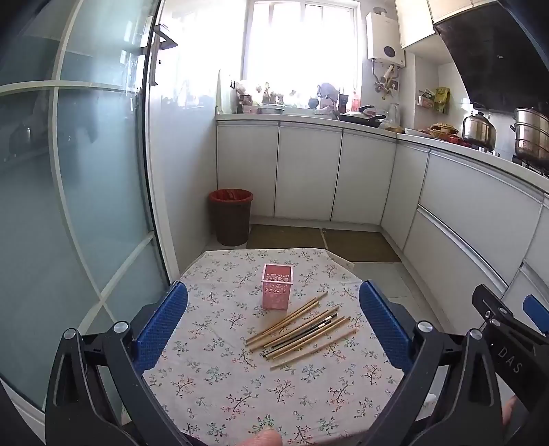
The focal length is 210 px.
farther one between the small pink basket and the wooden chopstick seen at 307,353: the small pink basket
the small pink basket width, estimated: 6.9 centimetres
